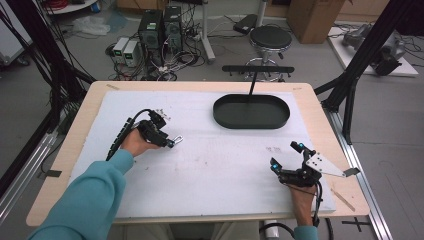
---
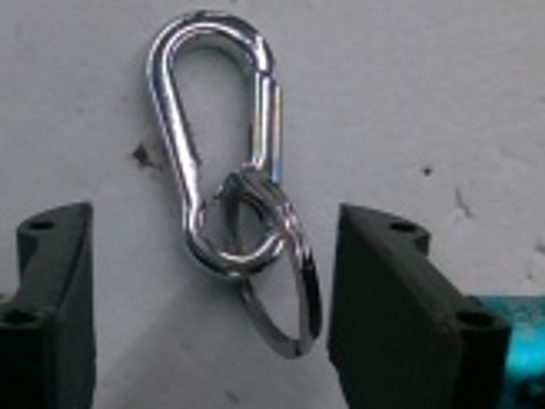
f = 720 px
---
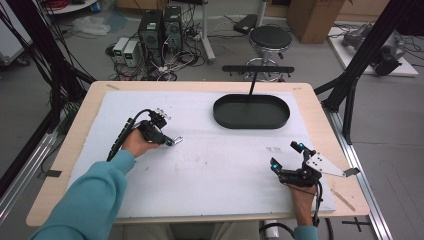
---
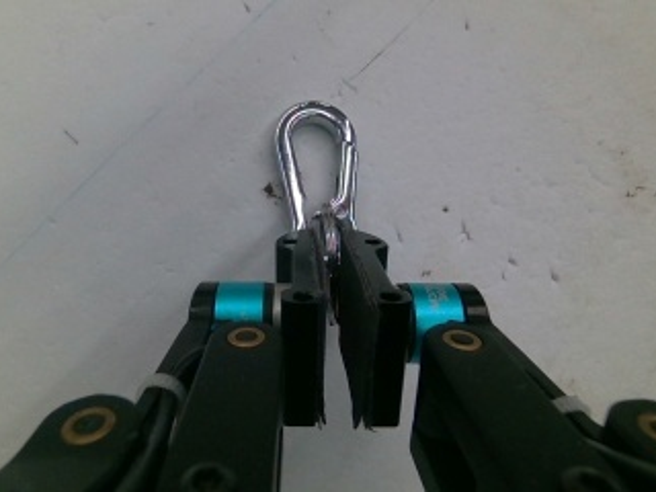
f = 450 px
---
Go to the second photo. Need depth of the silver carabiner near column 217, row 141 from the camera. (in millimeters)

roughly 130mm

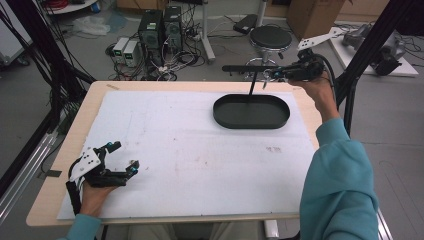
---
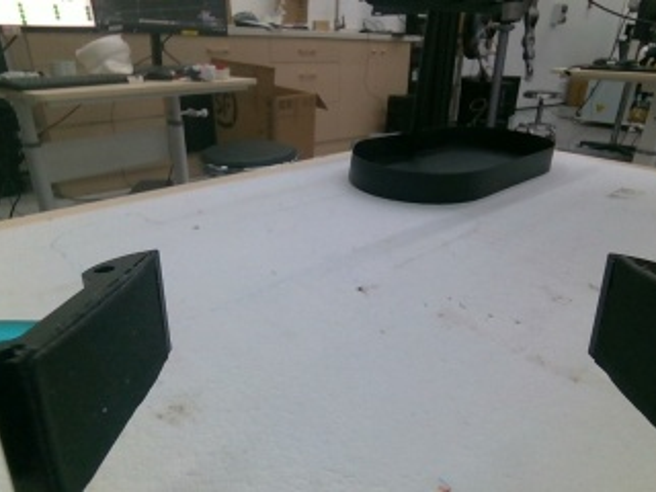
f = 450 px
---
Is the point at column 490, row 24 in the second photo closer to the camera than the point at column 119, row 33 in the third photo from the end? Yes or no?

no

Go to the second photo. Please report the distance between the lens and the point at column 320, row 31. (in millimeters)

roughly 140mm

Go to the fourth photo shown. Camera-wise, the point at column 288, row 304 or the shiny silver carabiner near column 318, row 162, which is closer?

the point at column 288, row 304

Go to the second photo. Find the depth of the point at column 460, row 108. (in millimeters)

roughly 143mm

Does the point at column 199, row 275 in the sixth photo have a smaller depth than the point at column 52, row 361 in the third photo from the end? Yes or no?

no

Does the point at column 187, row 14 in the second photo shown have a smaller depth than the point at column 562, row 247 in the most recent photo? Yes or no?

yes

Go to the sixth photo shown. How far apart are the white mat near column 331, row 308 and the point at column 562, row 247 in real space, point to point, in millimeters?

roughly 195mm

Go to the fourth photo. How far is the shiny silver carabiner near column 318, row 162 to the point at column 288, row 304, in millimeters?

roughly 63mm

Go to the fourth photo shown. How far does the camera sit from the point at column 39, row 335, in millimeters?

roughly 105mm

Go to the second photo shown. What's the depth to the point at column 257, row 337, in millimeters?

roughly 123mm

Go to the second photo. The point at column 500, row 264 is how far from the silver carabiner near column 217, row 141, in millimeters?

roughly 55mm

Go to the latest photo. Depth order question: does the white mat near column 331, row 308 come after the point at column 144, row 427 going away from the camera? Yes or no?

yes

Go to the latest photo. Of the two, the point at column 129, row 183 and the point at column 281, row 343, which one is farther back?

the point at column 129, row 183

